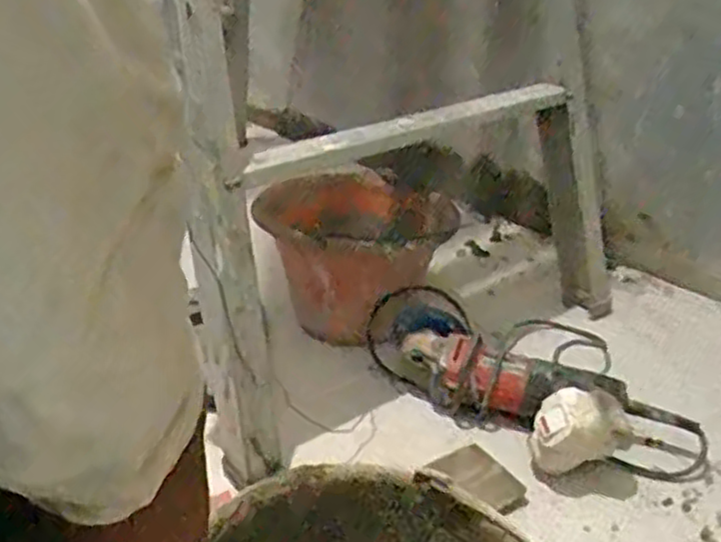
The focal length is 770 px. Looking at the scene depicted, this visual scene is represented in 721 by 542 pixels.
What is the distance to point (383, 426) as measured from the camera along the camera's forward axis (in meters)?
0.858

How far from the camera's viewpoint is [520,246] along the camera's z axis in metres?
1.224

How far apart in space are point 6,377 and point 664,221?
1.038 meters

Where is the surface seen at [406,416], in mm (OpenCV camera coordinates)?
(52, 162, 854)

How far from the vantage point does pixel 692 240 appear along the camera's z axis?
40.89 inches

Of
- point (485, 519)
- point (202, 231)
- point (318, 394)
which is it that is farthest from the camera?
point (318, 394)

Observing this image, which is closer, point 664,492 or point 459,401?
point 664,492

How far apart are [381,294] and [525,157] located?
0.350 m

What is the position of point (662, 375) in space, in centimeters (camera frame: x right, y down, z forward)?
(40.6, 14.0, 102.9)

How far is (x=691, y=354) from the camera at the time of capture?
3.321ft

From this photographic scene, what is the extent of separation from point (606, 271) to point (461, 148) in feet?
1.107

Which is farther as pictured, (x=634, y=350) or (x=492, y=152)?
(x=492, y=152)

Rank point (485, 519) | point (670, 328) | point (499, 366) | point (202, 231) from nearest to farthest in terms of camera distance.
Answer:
point (485, 519) < point (202, 231) < point (499, 366) < point (670, 328)

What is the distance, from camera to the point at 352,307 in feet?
3.083

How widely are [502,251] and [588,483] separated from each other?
1.634 ft

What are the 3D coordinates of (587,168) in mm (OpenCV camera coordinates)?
(324, -146, 1092)

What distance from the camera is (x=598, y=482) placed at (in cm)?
74.9

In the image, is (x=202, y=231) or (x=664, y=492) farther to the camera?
(x=664, y=492)

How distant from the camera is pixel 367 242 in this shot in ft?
3.072

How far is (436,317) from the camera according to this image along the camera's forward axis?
0.917 meters

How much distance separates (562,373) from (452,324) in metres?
0.150

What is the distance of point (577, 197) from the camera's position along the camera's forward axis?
106.5 centimetres

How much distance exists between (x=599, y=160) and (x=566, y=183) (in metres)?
0.059
